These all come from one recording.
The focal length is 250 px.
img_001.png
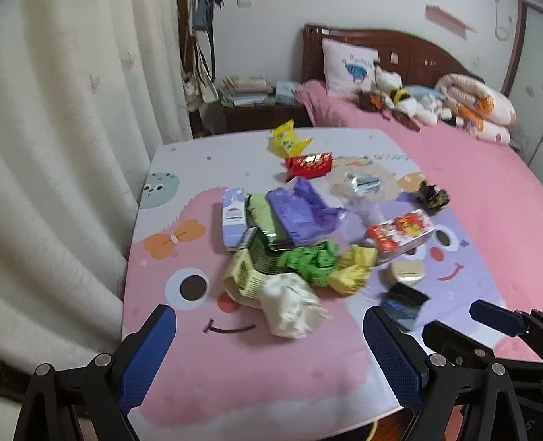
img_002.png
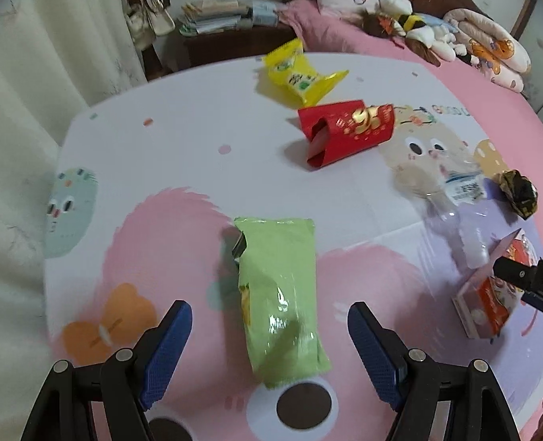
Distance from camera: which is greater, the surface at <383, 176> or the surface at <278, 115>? I'd go with the surface at <278, 115>.
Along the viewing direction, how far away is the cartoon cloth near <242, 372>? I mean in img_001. Estimated at 0.277 m.
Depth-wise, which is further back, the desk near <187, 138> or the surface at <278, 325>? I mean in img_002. The desk near <187, 138> is farther.
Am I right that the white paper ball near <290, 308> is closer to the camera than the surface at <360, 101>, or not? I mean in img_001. yes
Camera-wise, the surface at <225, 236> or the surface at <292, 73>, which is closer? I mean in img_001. The surface at <225, 236>, I think.
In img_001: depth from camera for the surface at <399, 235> I'd estimate 0.365 m.
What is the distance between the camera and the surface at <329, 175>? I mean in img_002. 0.218 m.
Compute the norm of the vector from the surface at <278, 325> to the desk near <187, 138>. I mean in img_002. Somewhere around 0.210 m.
